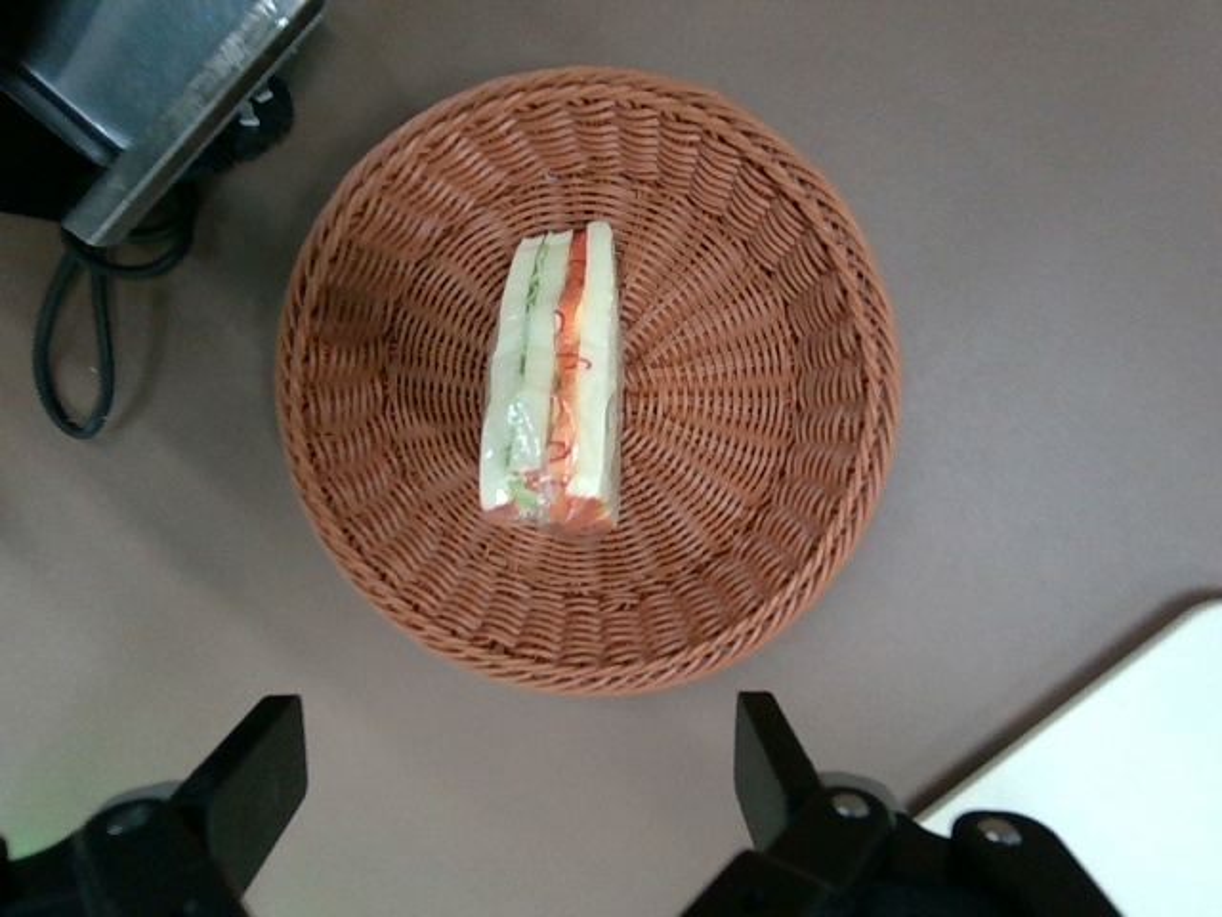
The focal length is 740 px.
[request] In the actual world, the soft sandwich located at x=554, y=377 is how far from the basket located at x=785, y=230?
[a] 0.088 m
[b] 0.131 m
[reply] [b]
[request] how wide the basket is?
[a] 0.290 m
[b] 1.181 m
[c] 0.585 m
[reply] [a]
